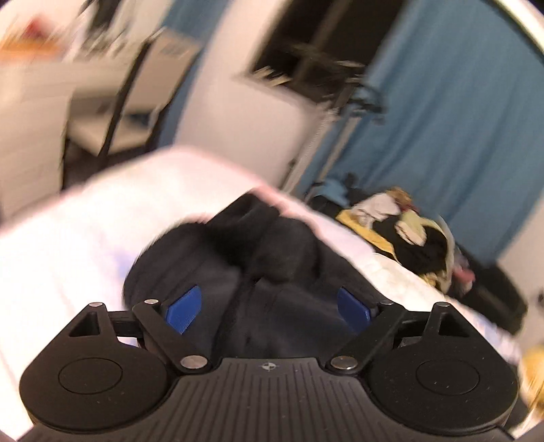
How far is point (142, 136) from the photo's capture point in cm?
110.6

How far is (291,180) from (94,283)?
1.25 m

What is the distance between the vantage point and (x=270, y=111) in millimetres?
1499

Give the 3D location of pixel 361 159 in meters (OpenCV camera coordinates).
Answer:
(0.554, -0.413, 1.442)

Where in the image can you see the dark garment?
[272, 272]

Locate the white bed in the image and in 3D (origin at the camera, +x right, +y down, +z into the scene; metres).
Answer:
(85, 238), at (-0.219, 0.013, 0.248)

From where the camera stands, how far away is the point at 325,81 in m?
1.16

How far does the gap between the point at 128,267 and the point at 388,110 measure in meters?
1.50

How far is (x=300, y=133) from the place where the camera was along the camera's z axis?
4.965ft

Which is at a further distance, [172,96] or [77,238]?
[172,96]

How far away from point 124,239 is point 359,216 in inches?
43.02

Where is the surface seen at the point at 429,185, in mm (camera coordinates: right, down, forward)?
(1029, -269, 1400)

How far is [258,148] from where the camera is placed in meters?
1.61

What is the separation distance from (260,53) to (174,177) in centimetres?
148.5

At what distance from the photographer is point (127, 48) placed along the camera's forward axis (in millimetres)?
1004

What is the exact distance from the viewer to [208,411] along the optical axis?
0.146 feet

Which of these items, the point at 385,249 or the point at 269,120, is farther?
the point at 269,120

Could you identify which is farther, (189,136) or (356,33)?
(189,136)

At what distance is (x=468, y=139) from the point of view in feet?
3.88

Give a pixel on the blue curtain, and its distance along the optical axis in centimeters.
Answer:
[459,119], 115.2 centimeters
